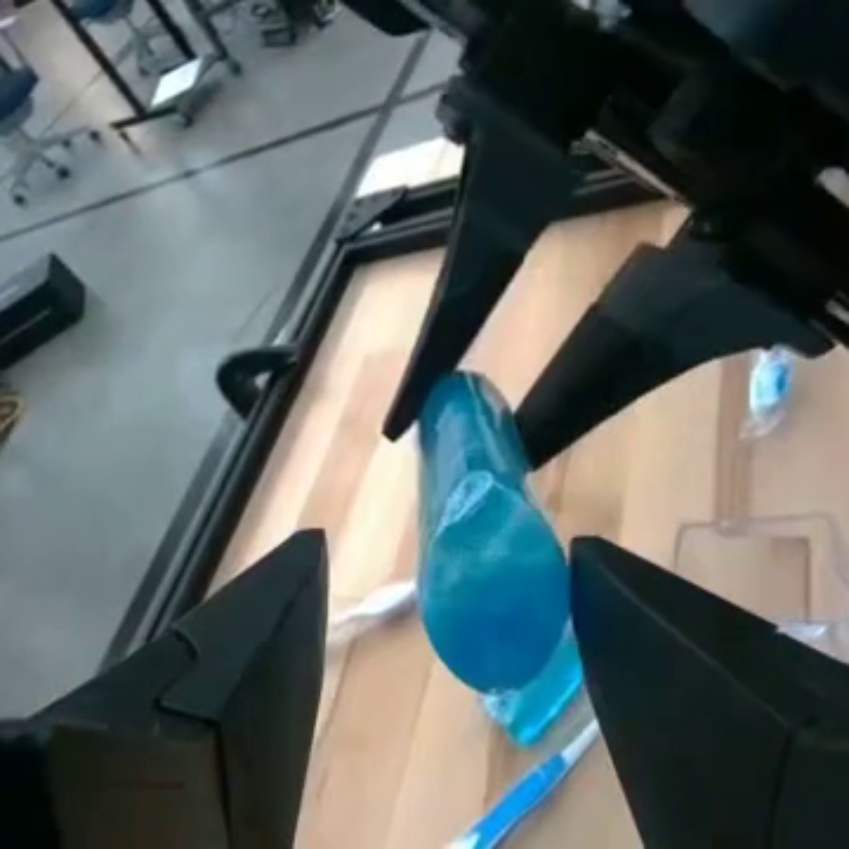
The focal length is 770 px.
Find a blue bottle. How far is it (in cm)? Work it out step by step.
Location: (496, 604)
Edge pixels: (422, 533), (551, 531)
Size in pixels = sqrt((551 - 422)^2 + (533 - 531)^2) = 129 px
Real size ≈ 1.9 cm
Depth = focal length * real size / size in pixels = 770 * 1.9 / 129 = 11.3 cm
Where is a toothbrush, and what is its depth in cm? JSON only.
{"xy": [527, 793], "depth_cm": 33.1}
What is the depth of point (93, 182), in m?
4.18
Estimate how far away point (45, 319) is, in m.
3.11
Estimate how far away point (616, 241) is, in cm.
54.2
